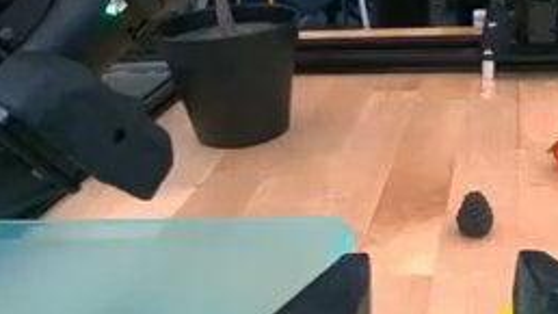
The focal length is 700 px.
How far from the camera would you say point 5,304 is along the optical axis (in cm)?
38.7

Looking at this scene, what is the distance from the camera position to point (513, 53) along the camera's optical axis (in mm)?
685

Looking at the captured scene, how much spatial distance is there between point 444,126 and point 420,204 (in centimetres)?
13.9

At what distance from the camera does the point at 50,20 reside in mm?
299

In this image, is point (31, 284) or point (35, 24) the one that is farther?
point (31, 284)

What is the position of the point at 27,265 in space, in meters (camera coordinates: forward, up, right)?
(0.374, -0.055, -0.125)

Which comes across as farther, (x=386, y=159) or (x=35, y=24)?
(x=386, y=159)

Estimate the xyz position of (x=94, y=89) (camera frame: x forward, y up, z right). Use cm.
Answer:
(25.6, 2.3, -6.3)

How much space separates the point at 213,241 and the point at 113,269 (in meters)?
0.06

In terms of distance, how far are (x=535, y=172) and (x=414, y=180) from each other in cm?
8.9

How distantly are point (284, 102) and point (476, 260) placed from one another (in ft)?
0.85

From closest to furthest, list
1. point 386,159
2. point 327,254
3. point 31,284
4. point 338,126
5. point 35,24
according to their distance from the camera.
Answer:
point 35,24, point 327,254, point 31,284, point 386,159, point 338,126

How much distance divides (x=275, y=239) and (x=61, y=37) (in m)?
0.13

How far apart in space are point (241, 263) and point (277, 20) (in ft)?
1.13

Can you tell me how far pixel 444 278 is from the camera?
0.39m

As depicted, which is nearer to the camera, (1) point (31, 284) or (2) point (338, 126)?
(1) point (31, 284)

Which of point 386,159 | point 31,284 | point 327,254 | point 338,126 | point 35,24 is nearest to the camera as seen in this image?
point 35,24

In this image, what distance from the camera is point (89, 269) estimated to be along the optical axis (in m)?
0.36

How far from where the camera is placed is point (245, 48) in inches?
22.11

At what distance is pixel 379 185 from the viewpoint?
510 millimetres

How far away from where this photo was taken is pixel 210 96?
582 mm

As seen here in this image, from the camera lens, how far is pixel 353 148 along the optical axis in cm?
57.3

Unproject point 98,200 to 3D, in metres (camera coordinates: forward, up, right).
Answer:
(0.548, -0.033, -0.132)
